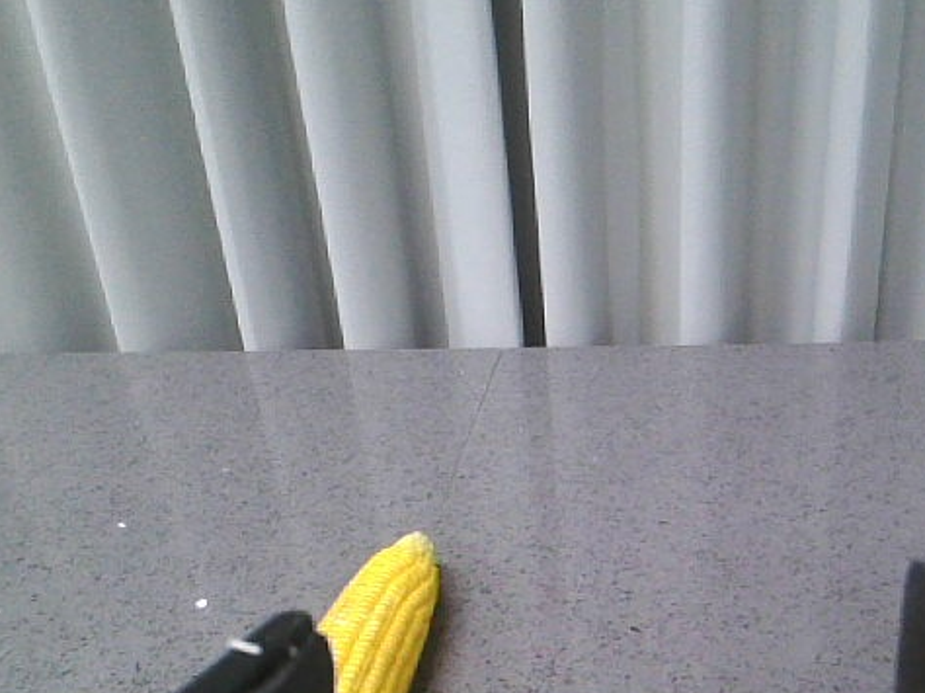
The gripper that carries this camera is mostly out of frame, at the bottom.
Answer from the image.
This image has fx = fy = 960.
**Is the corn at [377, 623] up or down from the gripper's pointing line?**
down

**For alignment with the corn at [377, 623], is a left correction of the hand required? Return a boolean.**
true

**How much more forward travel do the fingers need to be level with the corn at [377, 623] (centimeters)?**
26.7

